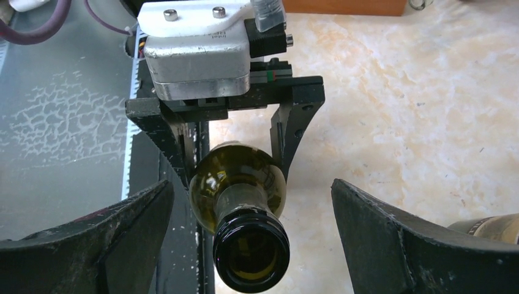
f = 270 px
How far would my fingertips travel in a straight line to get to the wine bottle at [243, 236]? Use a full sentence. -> The gap between the jaw tips and the wine bottle at [243, 236] is about 57 millimeters.
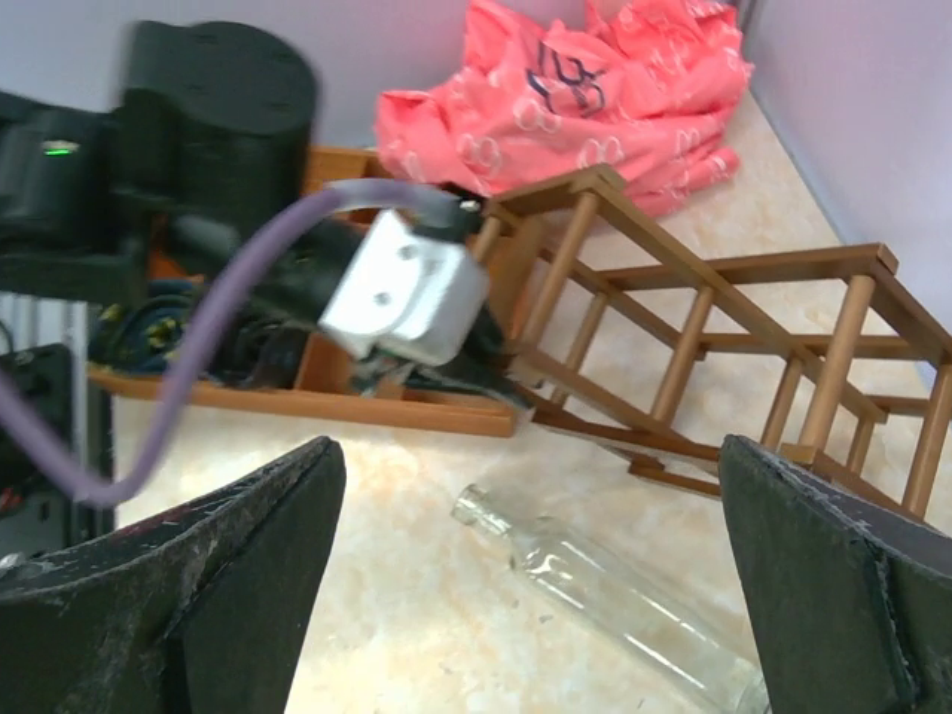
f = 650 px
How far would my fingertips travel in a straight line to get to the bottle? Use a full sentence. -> The gap between the jaw tips and the bottle is about 388 millimeters.
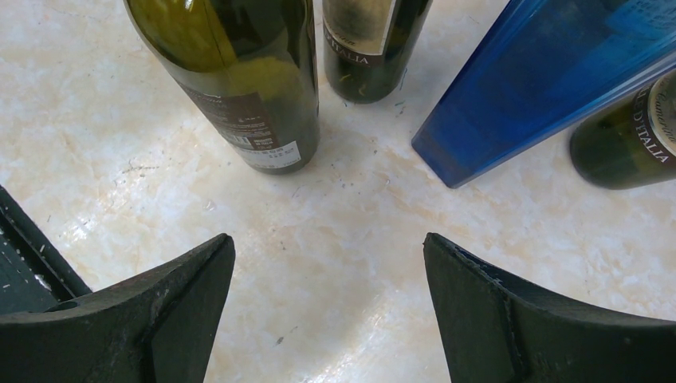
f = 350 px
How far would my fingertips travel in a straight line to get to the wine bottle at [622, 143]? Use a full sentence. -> The gap between the jaw tips and the wine bottle at [622, 143] is about 258 millimeters.
